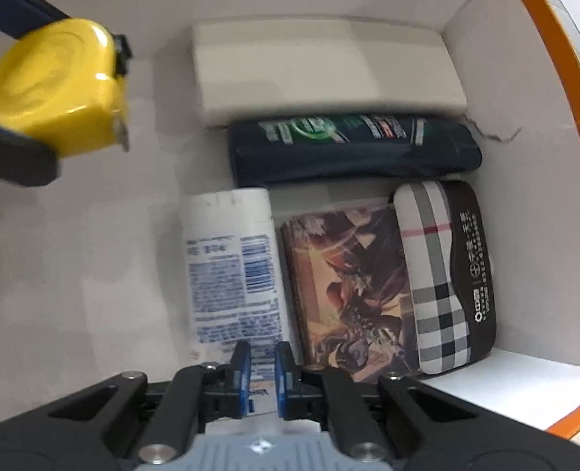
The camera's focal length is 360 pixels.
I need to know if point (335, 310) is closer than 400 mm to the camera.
yes

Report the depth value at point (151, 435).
6 cm

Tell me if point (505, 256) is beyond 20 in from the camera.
no

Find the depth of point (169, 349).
17 cm

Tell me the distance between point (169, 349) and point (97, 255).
7 cm

